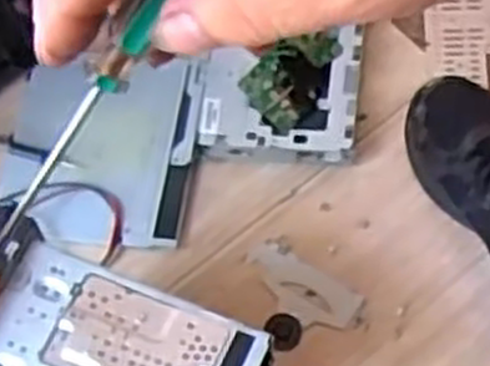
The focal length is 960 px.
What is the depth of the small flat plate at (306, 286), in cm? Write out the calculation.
Endpoints: (248, 254), (356, 326)
Actual size ≈ 10.3 cm
Size in pixels = √((356 - 248)² + (326 - 254)²) = 130 px
Distance = focal length · actual size / size in pixels = 960 · 10.3 / 130 = 76.1 cm
